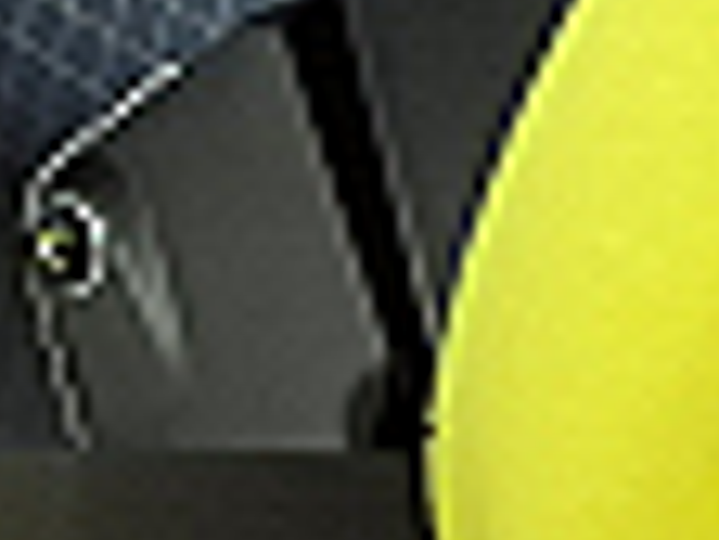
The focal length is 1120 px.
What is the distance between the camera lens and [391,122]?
1.838ft

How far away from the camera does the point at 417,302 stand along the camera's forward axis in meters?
0.542

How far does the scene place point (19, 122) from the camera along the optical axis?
1102mm

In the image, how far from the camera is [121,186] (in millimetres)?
628

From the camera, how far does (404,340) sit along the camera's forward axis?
1.742 feet

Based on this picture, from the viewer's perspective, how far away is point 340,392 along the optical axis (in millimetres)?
540

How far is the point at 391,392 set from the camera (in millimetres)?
522

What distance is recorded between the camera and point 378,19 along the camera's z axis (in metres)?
0.571

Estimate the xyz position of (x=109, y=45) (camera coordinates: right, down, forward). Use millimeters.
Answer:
(-213, -197, 1018)

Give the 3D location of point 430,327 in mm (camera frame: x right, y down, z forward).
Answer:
(35, 27, 538)

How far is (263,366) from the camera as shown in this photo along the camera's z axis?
57.5 centimetres

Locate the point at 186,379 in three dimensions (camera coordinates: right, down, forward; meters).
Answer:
(-0.088, 0.057, 0.612)
